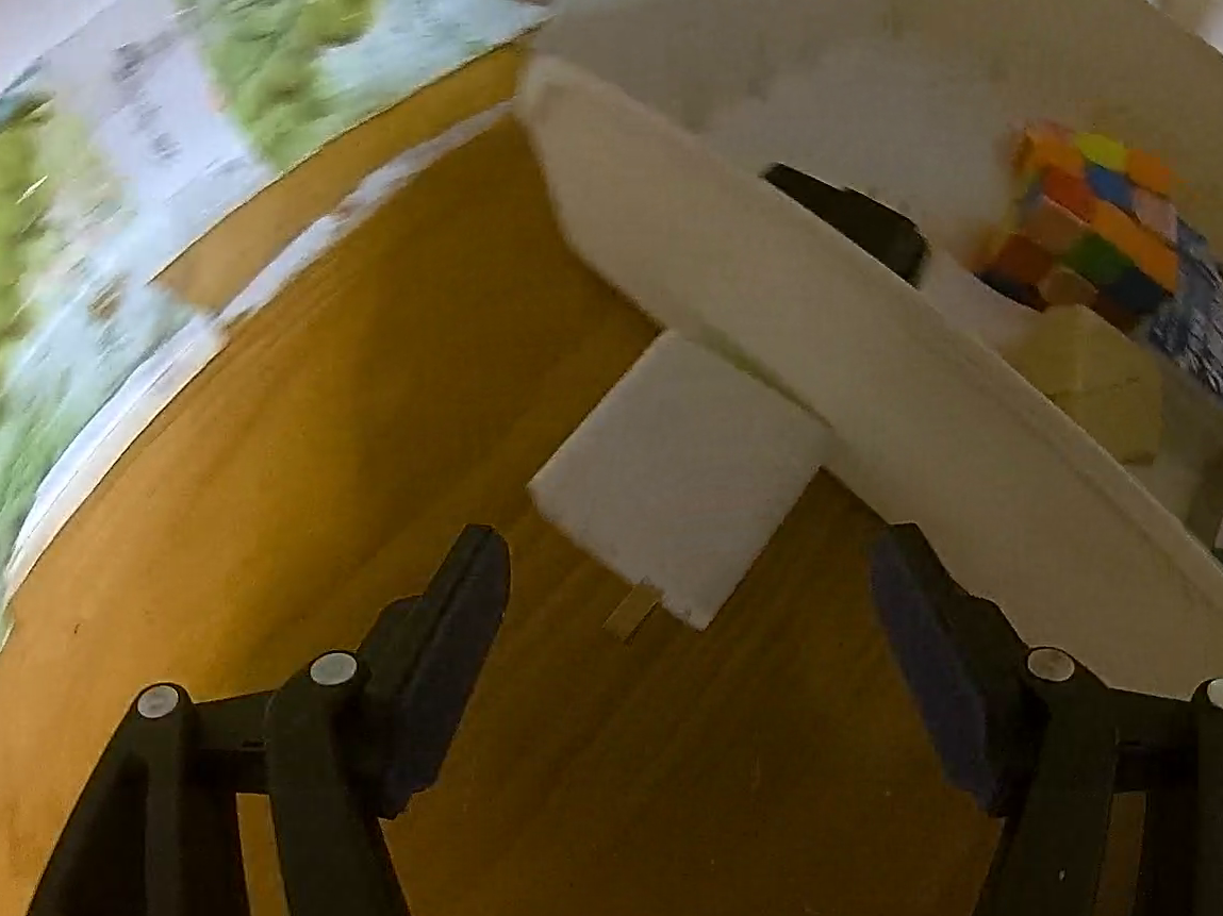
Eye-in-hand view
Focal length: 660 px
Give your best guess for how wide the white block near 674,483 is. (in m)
roughly 0.051 m
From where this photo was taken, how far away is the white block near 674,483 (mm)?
roughly 148 mm
